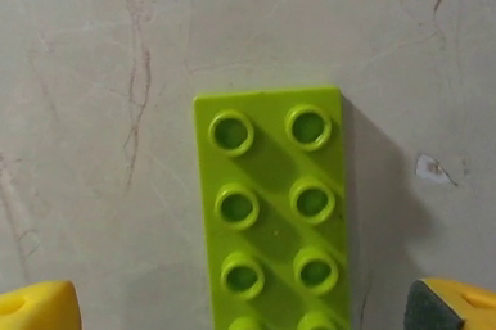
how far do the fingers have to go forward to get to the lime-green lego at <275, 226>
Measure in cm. Something like 2.1 centimeters.
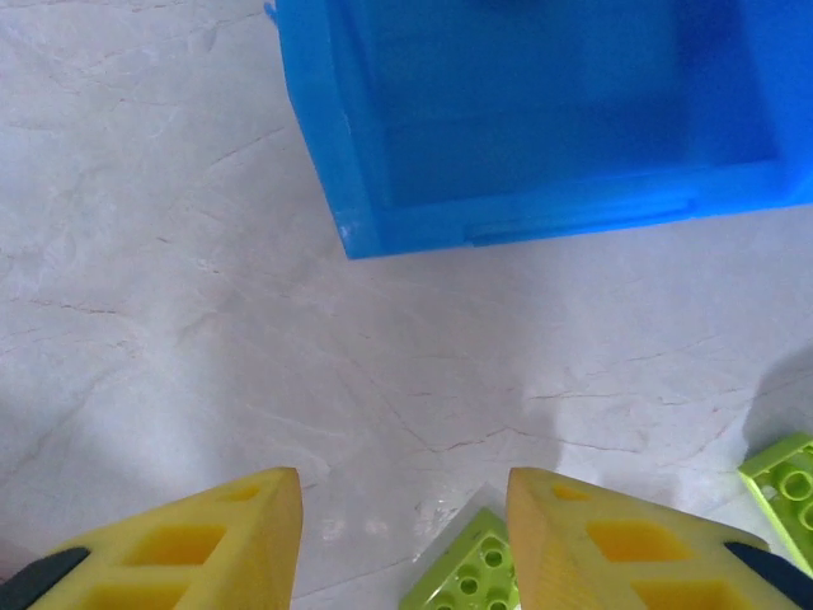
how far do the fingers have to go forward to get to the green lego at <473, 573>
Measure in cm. Something like 7.1 centimeters.
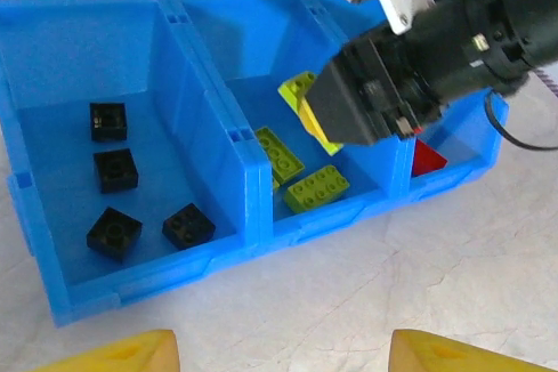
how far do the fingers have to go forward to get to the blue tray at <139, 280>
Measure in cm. Something like 18.4 centimeters.
